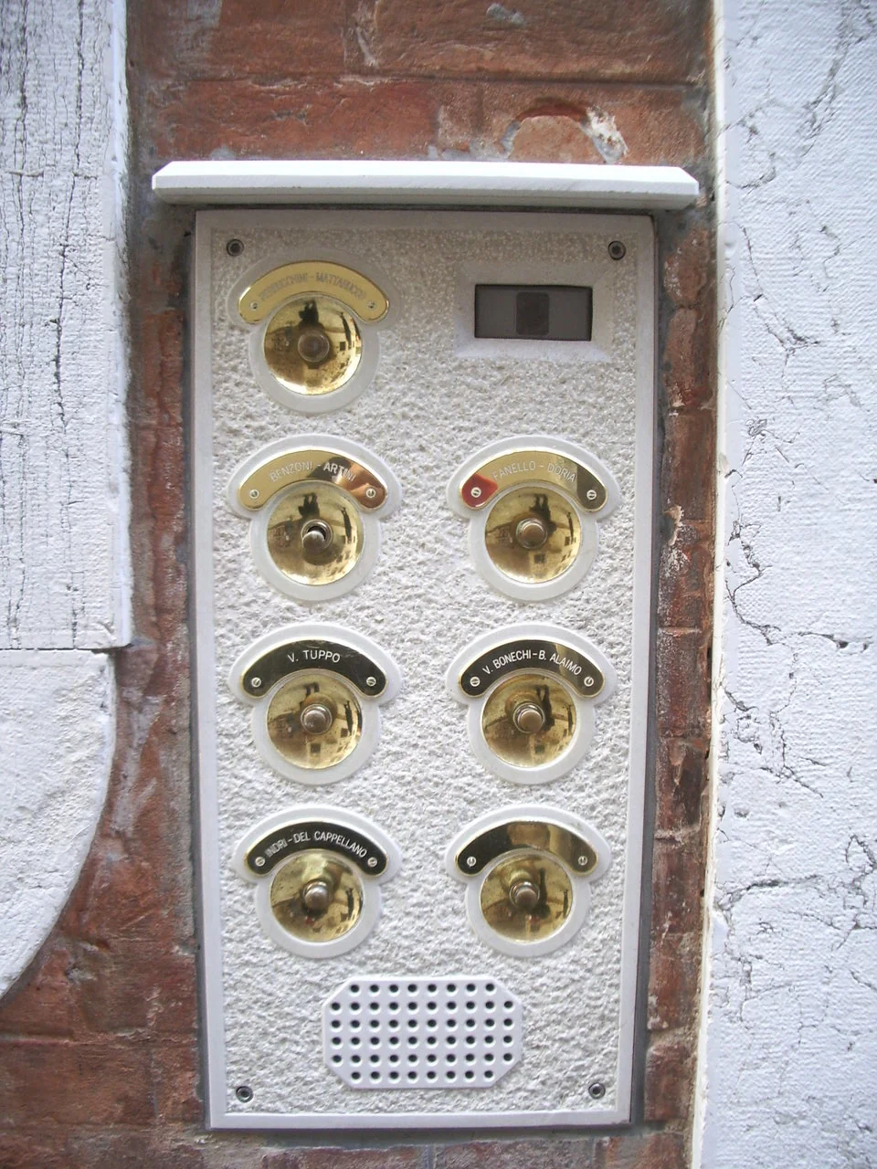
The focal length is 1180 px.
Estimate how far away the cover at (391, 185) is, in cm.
66.3
